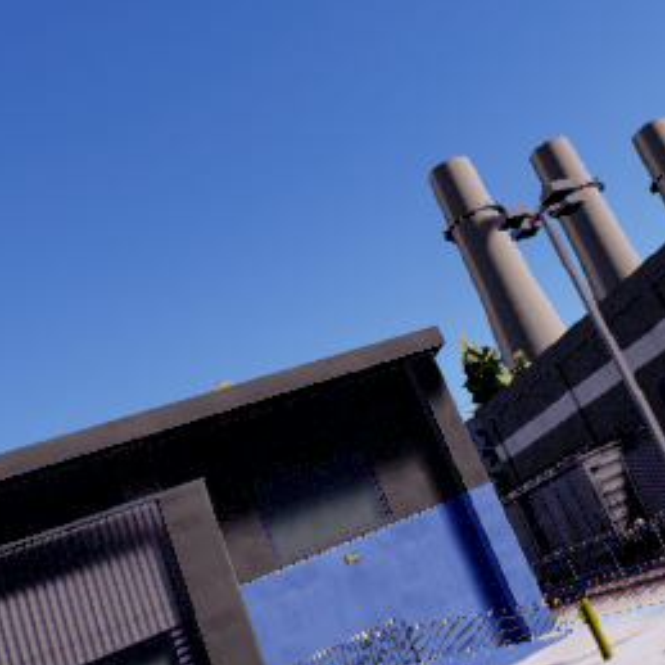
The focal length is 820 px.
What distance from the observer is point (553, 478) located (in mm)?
34669

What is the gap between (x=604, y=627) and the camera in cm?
2089

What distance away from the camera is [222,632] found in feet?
53.6

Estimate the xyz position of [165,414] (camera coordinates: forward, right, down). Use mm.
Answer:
(25627, -4805, 2446)

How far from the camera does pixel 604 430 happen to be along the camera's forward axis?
1525 inches

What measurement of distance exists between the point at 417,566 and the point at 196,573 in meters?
11.3

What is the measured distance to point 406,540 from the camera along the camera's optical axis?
26.5 m

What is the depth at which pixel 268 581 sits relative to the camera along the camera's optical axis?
82.6ft

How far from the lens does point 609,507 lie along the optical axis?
31.8m

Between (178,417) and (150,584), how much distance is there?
9.36m

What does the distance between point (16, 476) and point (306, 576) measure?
28.7 ft

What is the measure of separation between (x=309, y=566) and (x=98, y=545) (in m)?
10.1

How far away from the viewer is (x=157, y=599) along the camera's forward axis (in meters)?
16.6

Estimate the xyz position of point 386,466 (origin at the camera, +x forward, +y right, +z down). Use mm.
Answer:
(27391, 1970, 4421)

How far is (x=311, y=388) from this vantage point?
90.0 feet

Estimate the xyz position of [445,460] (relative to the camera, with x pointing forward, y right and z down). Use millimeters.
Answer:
(27889, 4026, 4372)

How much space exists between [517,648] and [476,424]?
35368mm
